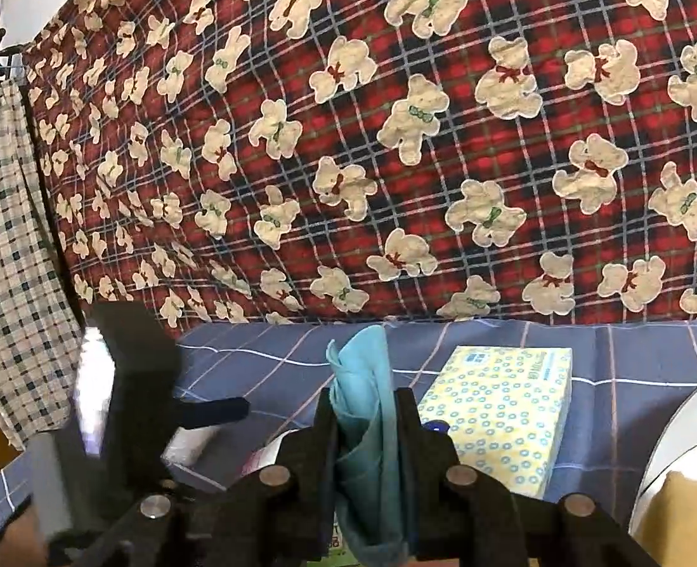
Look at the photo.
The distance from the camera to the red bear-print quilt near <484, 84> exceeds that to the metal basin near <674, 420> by 0.164 m.
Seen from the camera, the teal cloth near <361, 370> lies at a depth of 0.110 m.
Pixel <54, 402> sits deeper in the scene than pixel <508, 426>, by 0.621 m.
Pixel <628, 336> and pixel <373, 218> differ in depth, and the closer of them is pixel <628, 336>.
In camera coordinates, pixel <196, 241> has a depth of 0.553 m.
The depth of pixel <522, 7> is 0.245 m.
